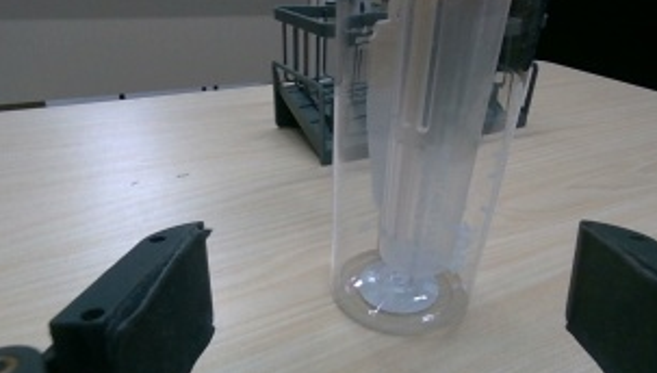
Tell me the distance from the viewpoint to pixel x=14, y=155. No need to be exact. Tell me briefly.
The camera's distance to pixel x=14, y=155 comes out to 0.36 m.
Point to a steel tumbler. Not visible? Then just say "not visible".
not visible
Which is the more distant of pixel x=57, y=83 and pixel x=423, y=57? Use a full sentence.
Of pixel x=57, y=83 and pixel x=423, y=57, the one with the larger depth is pixel x=57, y=83.
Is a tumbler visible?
yes
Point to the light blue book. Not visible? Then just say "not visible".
not visible
